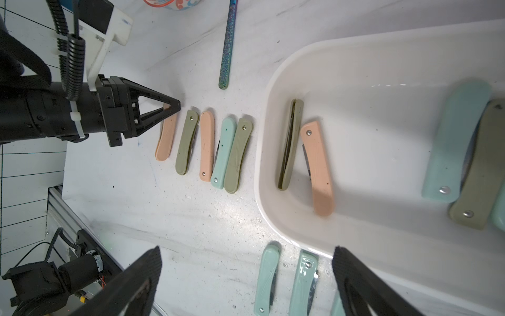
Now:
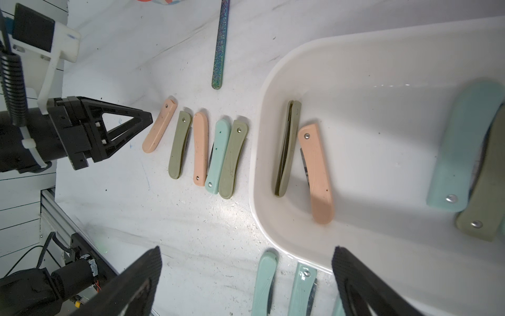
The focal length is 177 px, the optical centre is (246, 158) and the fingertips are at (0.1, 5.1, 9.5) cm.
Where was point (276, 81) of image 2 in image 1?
[280, 81]
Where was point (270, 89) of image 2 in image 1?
[274, 88]
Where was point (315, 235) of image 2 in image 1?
[316, 226]
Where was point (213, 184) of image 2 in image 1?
[219, 180]
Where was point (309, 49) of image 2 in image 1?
[313, 50]
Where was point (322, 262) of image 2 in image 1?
[324, 251]
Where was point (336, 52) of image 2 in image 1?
[338, 54]
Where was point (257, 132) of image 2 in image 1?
[263, 129]
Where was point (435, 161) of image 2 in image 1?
[429, 155]
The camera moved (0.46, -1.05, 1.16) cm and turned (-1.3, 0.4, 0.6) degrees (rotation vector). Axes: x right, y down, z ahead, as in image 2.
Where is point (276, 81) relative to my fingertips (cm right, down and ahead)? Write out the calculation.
Same point in image 1: (280, 81)
Lens distortion: small
With the camera's turn undone = (280, 81) rotated by (1.3, -0.4, -0.6) degrees = (278, 76)
Shift in y = 76 - 81 = -5 px, too small to triangulate
Estimated depth: about 15.9 cm
Right of the camera: about 2.7 cm
Down from the camera: about -6.4 cm
From the fingertips = (right, down, depth) - fingertips = (2.7, -6.4, 15.9) - (0.1, 5.1, 9.5) = (2.6, -11.5, 6.4) cm
Between the fingers? no
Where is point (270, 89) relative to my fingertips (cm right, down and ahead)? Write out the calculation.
Same point in image 1: (274, 88)
Lens distortion: small
With the camera's turn undone = (274, 88) rotated by (1.3, -0.4, -0.6) degrees = (272, 83)
Shift in y = 83 - 89 = -6 px, too small to triangulate
Estimated depth: about 15.7 cm
Right of the camera: about 2.1 cm
Down from the camera: about -5.6 cm
From the fingertips = (right, down, depth) - fingertips = (2.1, -5.6, 15.7) - (0.1, 5.1, 9.5) = (2.0, -10.7, 6.2) cm
Between the fingers? no
